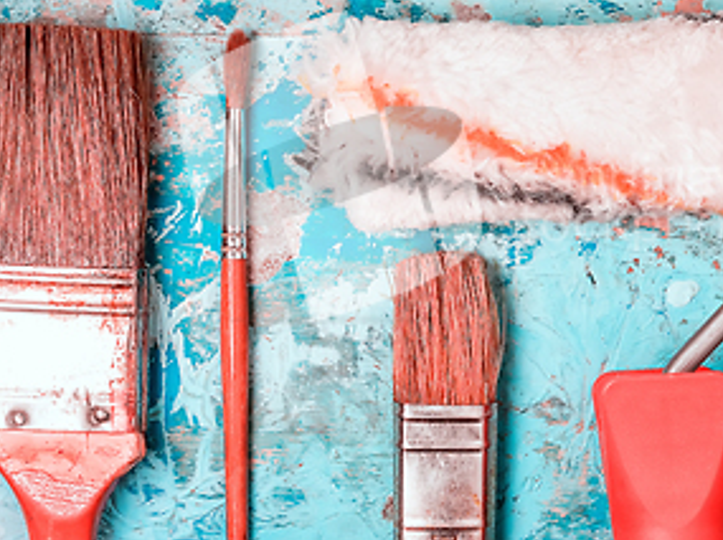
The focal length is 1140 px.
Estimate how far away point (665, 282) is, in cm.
26.7
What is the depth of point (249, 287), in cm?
26.6
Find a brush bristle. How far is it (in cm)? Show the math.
Pixel: (62, 145)
Opposite edges: (52, 26), (77, 267)
Size in pixels = √((77 − 52)² + (267 − 26)²) = 242 px
Physical size ≈ 5.3 cm
Depth = focal length × physical size / size in pixels = 1140 × 5.3 / 242 = 25.0 cm
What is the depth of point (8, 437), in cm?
25.2
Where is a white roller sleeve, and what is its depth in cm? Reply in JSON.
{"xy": [554, 120], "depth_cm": 25.2}
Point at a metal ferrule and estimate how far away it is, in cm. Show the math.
Pixel: (64, 348)
Opposite edges: (6, 267), (123, 432)
Size in pixels = √((123 − 6)² + (432 − 267)²) = 202 px
Physical size ≈ 4.4 cm
Depth = focal length × physical size / size in pixels = 1140 × 4.4 / 202 = 24.8 cm
